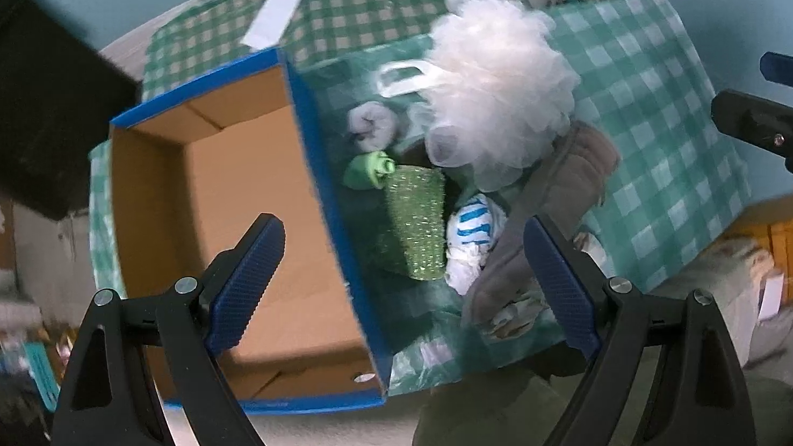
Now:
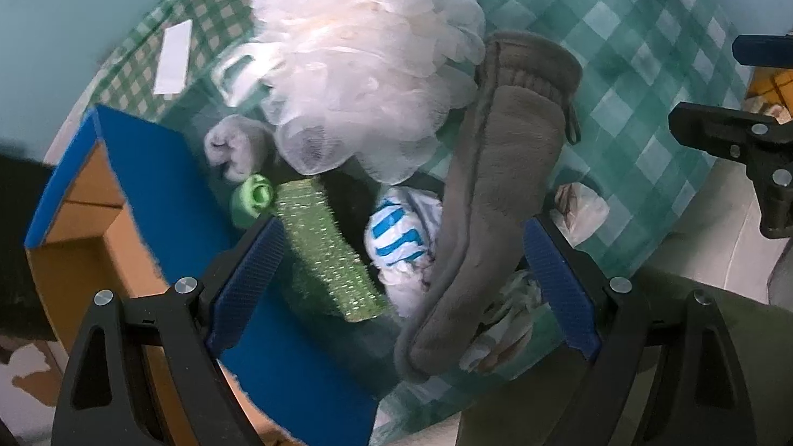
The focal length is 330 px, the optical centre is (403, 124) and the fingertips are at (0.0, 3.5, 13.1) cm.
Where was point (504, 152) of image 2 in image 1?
[564, 192]
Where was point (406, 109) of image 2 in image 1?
[513, 147]
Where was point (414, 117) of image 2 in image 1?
[514, 154]
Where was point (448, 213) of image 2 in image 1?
[513, 222]
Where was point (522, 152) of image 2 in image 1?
[574, 196]
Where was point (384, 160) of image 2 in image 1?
[485, 173]
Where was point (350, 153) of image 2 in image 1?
[467, 161]
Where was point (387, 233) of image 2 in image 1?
[470, 221]
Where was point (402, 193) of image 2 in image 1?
[486, 199]
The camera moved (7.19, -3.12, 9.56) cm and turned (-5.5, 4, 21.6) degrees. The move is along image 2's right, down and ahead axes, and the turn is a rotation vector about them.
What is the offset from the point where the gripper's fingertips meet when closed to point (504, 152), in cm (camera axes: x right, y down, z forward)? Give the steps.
In image 1: (564, 192)
Lens distortion: large, but it has little effect on this depth
Corrected for the turn = (564, 192) rotated by (5.5, -4, -21.6) degrees = (543, 102)
Parallax in y = 102 - 152 = -50 px
Pixels from centre = 102 - 124 = -22 px
Depth = (focal length · move down - pixels from centre · move ahead) / parallax = (330 · (-3.12) - (-22) · 9.56) / (-50) = (-1029.6 - (-210.32)) / (-50) = -819.28 / (-50) = 16.4 cm
Right of the camera ≈ 5.2 cm
Down from the camera ≈ 1.4 cm
From the fingertips = (right, down, depth) - fingertips = (5.2, 1.4, 16.4) - (0.0, 3.5, 13.1) = (5.2, -2.1, 3.3) cm
Would closing now pinch that exact spot? no
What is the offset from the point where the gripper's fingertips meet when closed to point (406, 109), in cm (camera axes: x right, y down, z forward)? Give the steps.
In image 1: (513, 147)
Lens distortion: too large to triangulate
Estimated depth ≈ 18.3 cm
Right of the camera = (x - centre x) · depth / focal length = (406 - 403) · 18.3 / 330 = 0.2 cm
Down from the camera = (y - centre y) · depth / focal length = (109 - 124) · 18.3 / 330 = -0.8 cm
From the fingertips = (right, down, depth) - fingertips = (0.2, -0.8, 18.3) - (0.0, 3.5, 13.1) = (0.2, -4.3, 5.2) cm
Would closing now pinch that exact spot? no
